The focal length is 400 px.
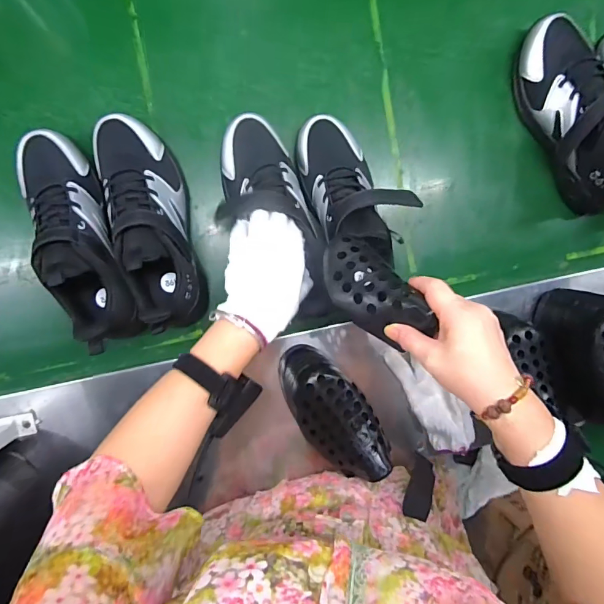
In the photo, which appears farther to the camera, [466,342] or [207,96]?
[207,96]

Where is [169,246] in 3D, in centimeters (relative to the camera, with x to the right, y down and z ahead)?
(-15.9, -6.7, 48.3)

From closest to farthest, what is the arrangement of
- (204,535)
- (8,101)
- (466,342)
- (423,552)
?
(466,342), (423,552), (204,535), (8,101)

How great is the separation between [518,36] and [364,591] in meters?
0.73

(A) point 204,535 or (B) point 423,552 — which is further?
(A) point 204,535

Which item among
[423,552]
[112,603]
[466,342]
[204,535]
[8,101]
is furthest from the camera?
[8,101]

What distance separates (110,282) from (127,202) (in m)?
0.10

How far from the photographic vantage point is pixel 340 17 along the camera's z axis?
0.58m

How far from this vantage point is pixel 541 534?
323 mm

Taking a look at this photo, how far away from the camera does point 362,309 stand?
40.1 centimetres

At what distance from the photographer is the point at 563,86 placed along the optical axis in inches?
21.79

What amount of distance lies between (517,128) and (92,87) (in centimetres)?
63.1

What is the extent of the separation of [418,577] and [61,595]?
0.23 meters

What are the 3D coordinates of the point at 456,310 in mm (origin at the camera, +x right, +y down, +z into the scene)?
(128, 7, 332)

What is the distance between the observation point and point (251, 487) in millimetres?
625

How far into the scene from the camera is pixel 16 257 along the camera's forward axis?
1.838ft

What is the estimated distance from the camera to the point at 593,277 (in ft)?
2.08

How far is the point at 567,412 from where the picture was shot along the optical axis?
1.736 ft

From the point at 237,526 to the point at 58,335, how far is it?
366 millimetres

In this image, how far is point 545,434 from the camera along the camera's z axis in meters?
0.31

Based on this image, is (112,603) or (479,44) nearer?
(112,603)

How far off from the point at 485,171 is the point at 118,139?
20.75 inches

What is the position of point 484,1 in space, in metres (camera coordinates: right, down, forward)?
(0.271, -0.445, 0.595)
